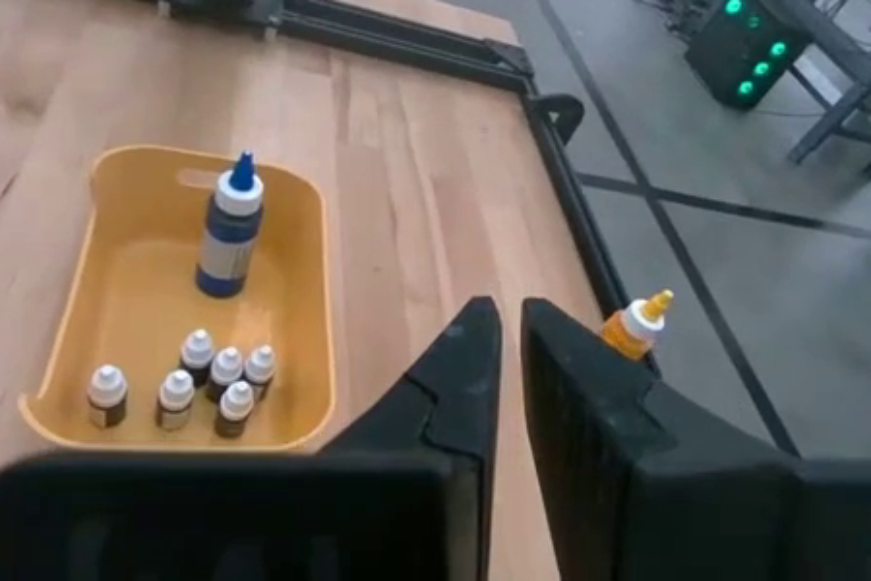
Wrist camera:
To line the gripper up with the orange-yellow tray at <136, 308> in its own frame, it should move 8.2 inches left and 5.3 inches down.
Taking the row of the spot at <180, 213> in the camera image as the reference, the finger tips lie below it.
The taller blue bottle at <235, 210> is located 12.1 inches from the end effector's fingertips.
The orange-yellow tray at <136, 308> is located 14.3 inches from the end effector's fingertips.
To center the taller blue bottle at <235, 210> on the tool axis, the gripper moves 5.4 inches left and 2.6 inches down.
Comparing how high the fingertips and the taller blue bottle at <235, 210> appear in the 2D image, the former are lower.
